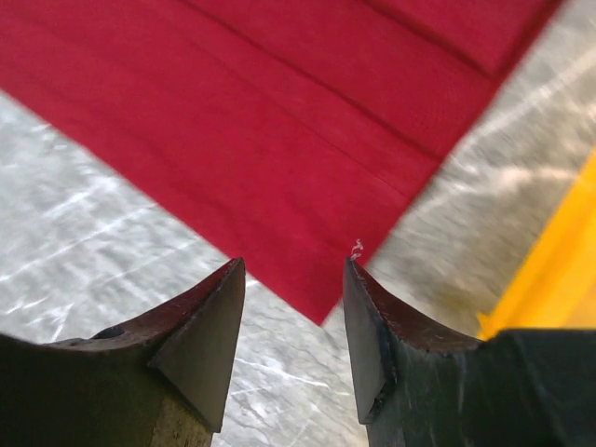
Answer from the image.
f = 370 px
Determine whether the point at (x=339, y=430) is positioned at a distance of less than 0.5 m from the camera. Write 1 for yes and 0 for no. 1
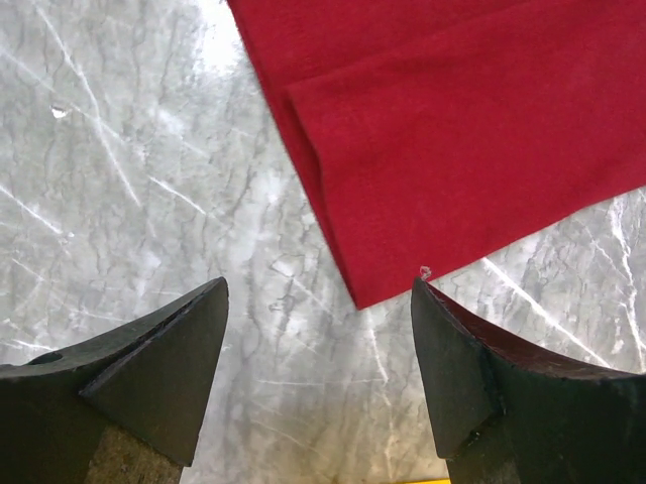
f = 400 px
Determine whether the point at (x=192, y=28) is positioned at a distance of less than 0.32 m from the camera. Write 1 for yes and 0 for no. 1
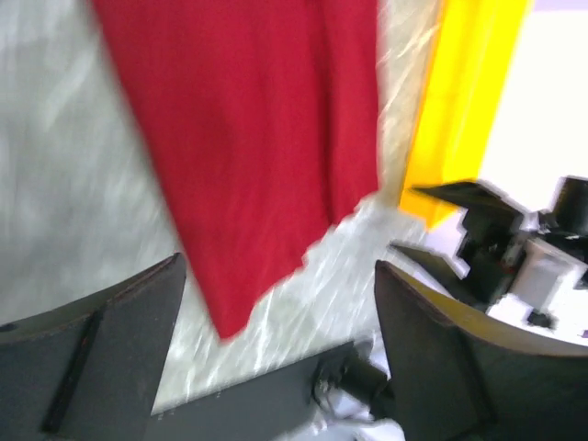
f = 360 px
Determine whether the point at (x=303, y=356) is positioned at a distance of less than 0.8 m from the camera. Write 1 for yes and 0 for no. 1
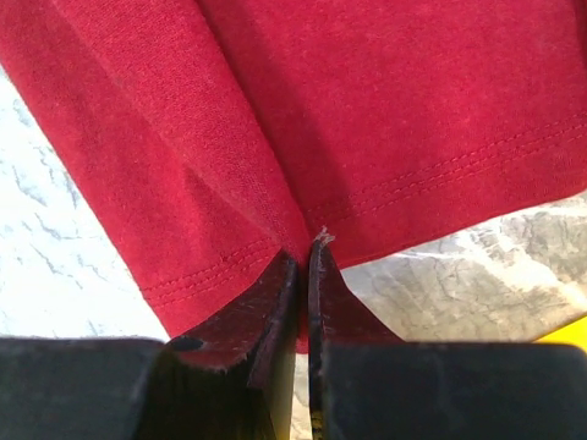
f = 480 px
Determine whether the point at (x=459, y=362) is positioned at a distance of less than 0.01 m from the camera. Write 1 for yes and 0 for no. 0
